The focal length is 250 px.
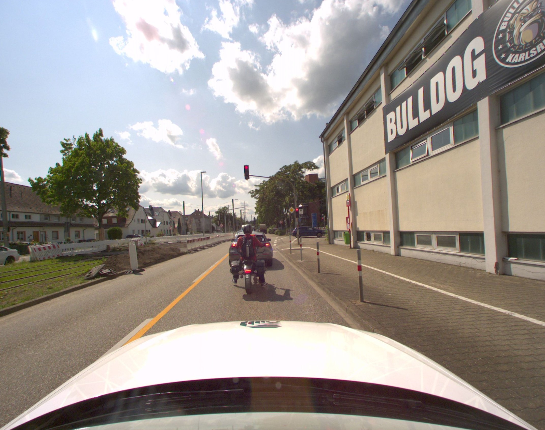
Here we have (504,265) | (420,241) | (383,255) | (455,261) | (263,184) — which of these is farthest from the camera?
(263,184)

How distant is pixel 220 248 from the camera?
70.1 ft

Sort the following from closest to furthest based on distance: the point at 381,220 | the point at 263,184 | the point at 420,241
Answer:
1. the point at 420,241
2. the point at 381,220
3. the point at 263,184

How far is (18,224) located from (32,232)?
118 inches

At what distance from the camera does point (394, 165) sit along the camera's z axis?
10.7m

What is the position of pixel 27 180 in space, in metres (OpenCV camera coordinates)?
(-21.57, -2.99, 20.46)

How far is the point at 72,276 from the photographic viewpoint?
916 centimetres

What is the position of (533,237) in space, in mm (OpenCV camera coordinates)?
(5557, 496, 5639)

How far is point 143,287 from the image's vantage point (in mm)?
6813

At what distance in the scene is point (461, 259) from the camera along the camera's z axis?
7405 millimetres

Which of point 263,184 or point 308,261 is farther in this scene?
point 263,184

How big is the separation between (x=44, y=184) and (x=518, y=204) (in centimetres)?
3060

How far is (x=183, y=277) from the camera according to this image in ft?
26.1

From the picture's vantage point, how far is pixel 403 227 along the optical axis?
10.2 meters

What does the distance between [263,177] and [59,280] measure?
14.9 m

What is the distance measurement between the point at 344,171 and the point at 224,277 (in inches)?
450

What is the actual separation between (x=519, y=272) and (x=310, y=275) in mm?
4700

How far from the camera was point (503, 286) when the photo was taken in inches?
202

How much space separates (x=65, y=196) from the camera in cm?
1955

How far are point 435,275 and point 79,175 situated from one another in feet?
81.1

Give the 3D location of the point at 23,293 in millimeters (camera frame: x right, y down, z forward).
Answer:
(-7142, 2236, 6520)

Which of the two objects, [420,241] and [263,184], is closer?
[420,241]

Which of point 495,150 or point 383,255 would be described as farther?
point 383,255
